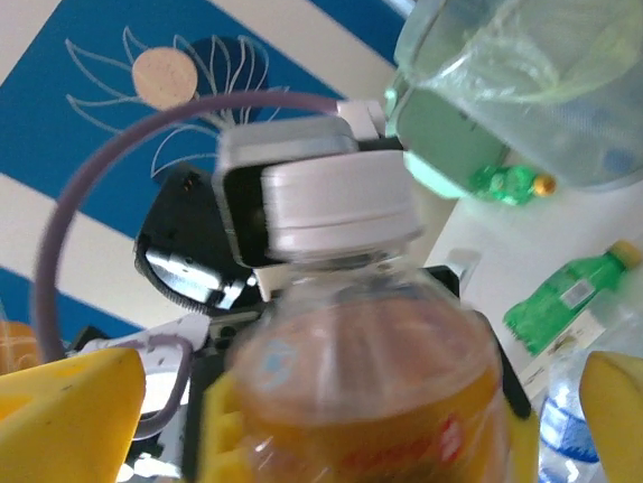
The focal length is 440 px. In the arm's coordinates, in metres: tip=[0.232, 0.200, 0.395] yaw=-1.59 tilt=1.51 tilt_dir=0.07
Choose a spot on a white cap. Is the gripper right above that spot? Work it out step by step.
White cap: pixel (332, 205)
Going straight down, the gripper lands at: (514, 448)
Offset right in the picture ≈ 0.021 m (as if seen from straight overhead; perspective puts the point's pixel left of the landing spot)
Offset up in the picture ≈ 0.017 m
Picture right, in the arm's axes = (cos(yaw), sin(yaw)) = (cos(-1.59), sin(-1.59)) = (-0.019, -1.000)
Picture up, in the arm's axes = (-sin(yaw), cos(yaw)) = (1.000, -0.019)
Move = offset right * picture right + offset up * picture up = 0.021 * (-0.019, -1.000) + 0.017 * (1.000, -0.019) = (0.017, -0.021) m
New position = tip + move = (0.232, 0.200) + (0.017, -0.021) = (0.249, 0.179) m
Distance to move = sqrt(0.017^2 + (-0.021)^2) = 0.027 m
Lined up (within 0.02 m)? 0.027 >= 0.02, so no
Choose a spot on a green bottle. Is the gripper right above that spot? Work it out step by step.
Green bottle: pixel (536, 321)
Going straight down, the gripper lands at: (514, 448)
Offset right in the picture ≈ -0.104 m (as if seen from straight overhead; perspective puts the point's pixel right of the landing spot)
Offset up in the picture ≈ 0.282 m
Picture right, in the arm's axes = (cos(yaw), sin(yaw)) = (cos(-1.59), sin(-1.59)) = (-0.019, -1.000)
Picture up, in the arm's axes = (-sin(yaw), cos(yaw)) = (1.000, -0.019)
Move = offset right * picture right + offset up * picture up = -0.104 * (-0.019, -1.000) + 0.282 * (1.000, -0.019) = (0.284, 0.099) m
New position = tip + move = (0.232, 0.200) + (0.284, 0.099) = (0.516, 0.299) m
Distance to move = sqrt(0.284^2 + 0.099^2) = 0.301 m
Lined up (within 0.02 m)? 0.301 >= 0.02, so no
